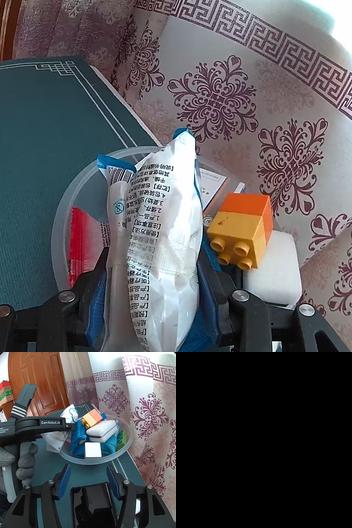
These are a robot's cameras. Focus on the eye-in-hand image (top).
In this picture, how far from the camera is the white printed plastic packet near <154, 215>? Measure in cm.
Around 9.7 cm.
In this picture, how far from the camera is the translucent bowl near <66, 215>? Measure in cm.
Around 14.0 cm.
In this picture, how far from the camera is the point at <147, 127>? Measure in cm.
Around 34.8 cm.
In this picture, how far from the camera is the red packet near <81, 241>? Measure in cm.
Around 12.8 cm.
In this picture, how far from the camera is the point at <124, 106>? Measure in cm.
Around 34.3 cm.
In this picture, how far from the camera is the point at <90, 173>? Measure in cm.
Around 17.7 cm.
